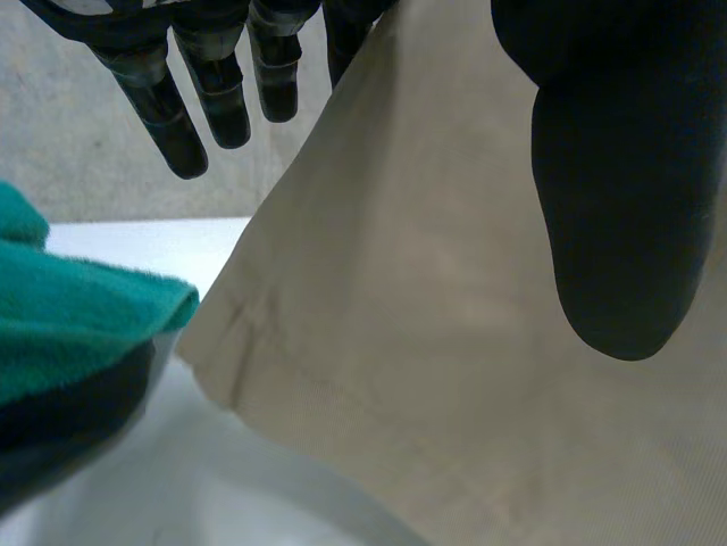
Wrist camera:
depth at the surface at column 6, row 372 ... 0.16 m
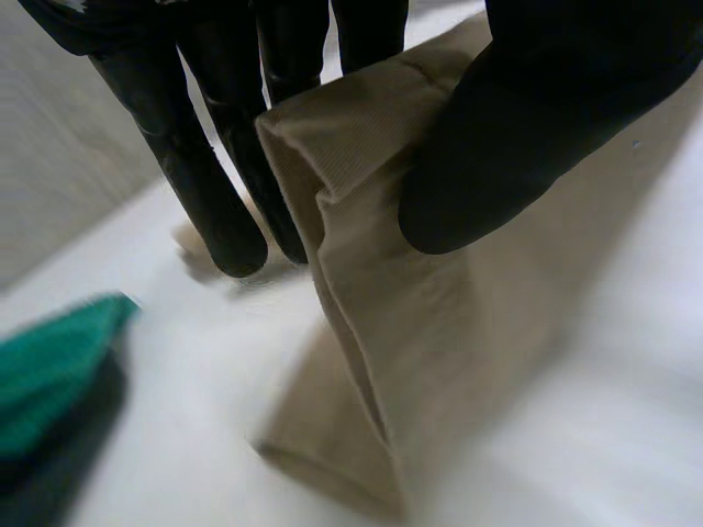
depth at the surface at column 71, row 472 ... 0.28 m
